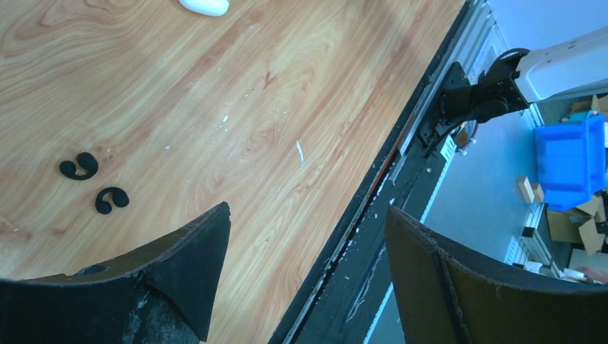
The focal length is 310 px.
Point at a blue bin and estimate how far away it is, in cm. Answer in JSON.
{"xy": [571, 158], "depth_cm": 78.2}
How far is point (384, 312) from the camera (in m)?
0.499
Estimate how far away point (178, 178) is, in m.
0.320
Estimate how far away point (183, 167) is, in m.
0.323
